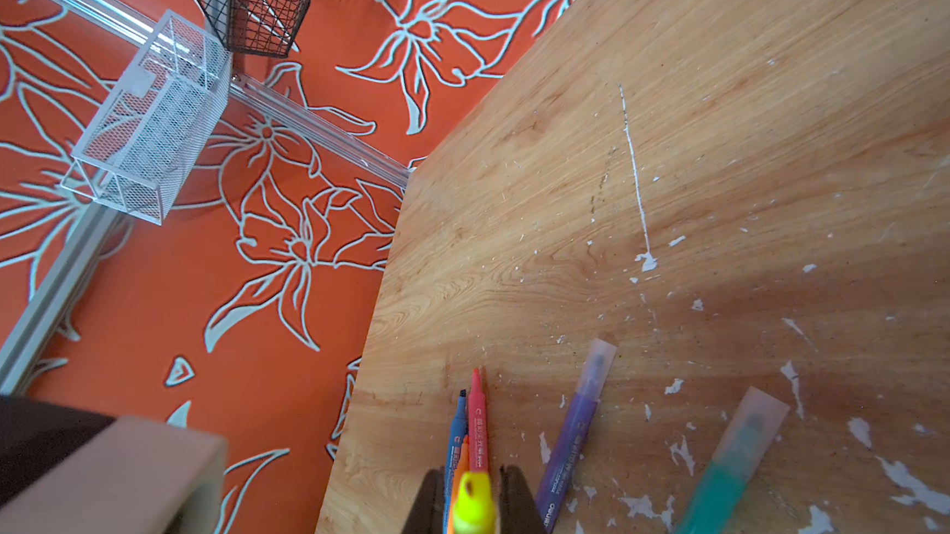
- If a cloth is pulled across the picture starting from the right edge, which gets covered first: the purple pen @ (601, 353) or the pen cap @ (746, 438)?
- the pen cap
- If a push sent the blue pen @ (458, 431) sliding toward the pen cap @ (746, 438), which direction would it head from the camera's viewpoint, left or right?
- right
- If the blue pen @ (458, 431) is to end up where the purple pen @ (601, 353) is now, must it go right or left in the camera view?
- right
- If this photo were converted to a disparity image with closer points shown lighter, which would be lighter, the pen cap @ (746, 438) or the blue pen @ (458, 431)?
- the pen cap
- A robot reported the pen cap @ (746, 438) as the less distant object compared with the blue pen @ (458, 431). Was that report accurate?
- yes
